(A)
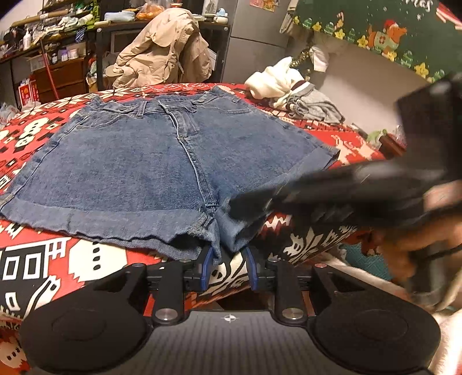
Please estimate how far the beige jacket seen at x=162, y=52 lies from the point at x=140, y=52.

It's about 156 millimetres.

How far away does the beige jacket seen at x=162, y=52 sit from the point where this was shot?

Estimated at 834 millimetres.

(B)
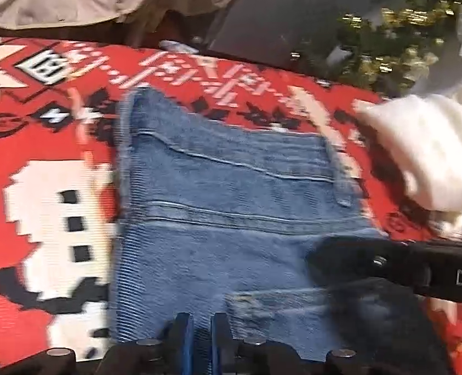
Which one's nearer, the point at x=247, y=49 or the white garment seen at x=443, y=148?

Should be the white garment seen at x=443, y=148.

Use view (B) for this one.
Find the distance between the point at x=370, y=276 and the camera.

210 millimetres from the camera.

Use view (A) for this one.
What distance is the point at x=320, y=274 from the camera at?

I'd say 85 millimetres.

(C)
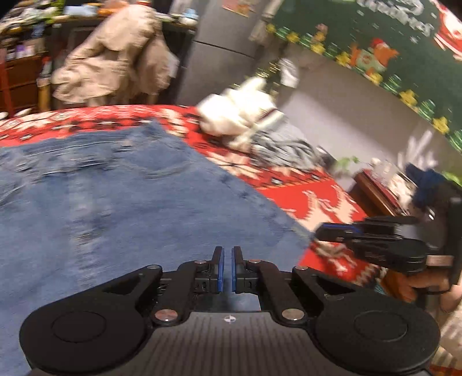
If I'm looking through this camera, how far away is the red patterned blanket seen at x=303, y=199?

Depth: 352 millimetres.

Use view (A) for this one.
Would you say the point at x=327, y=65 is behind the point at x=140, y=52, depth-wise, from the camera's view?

Yes.

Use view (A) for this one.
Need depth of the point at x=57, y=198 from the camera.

Roughly 191 millimetres.

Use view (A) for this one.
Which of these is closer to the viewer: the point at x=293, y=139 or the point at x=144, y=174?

The point at x=144, y=174 is nearer.

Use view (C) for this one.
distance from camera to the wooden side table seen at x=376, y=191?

Somewhere near 580 millimetres.

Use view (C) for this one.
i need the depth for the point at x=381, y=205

The depth is 546 millimetres.

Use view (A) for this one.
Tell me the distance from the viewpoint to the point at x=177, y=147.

Its depth is about 284 millimetres.

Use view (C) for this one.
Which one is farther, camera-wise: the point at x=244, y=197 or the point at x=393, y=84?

The point at x=393, y=84 is further.

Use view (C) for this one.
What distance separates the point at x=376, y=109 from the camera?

That's 775 millimetres.

